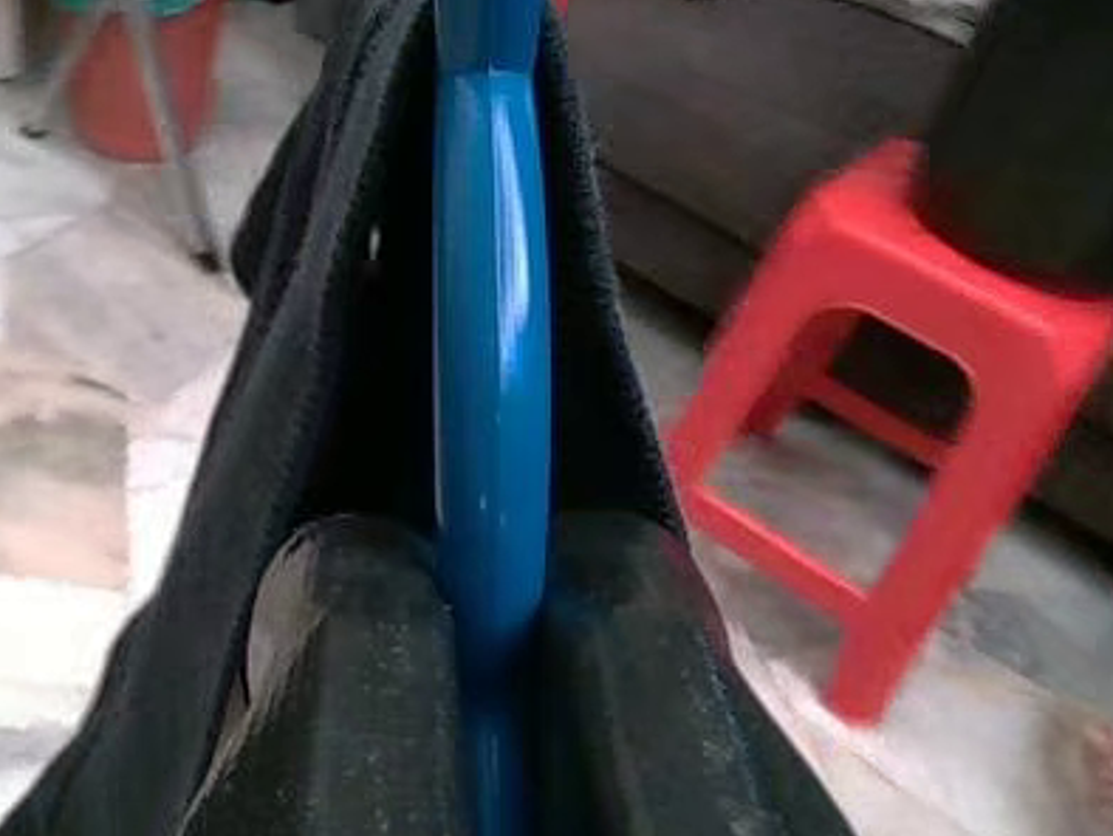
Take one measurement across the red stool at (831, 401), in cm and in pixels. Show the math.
Physical size ≈ 30.0 cm
Edges: (721, 331), (1006, 514)
Size in the image = √((1006 - 721)² + (514 - 331)²) = 339 px
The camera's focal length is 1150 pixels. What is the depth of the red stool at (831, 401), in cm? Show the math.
Distance from the camera = focal length · physical size / size in the image = 1150 · 30.0 / 339 = 101.8 cm
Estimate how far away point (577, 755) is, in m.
0.065
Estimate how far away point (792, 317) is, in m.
1.044
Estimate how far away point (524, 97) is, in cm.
8.4
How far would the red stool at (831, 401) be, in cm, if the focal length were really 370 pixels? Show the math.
Distance from the camera = focal length · physical size / size in the image = 370 · 30.0 / 339 = 32.7 cm
